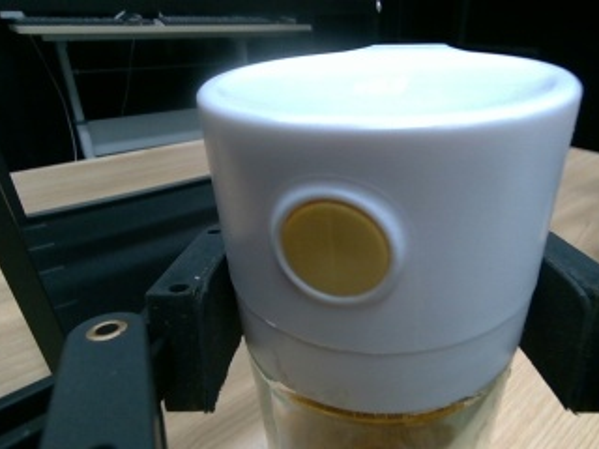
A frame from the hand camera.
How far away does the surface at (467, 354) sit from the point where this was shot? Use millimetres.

Roughly 65 mm

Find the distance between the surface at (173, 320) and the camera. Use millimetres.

Roughly 73 mm

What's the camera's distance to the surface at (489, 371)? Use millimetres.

Roughly 69 mm

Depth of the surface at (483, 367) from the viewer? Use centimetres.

Roughly 6.8 cm

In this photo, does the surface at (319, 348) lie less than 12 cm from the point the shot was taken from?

Yep

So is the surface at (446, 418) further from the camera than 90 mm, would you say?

Nope

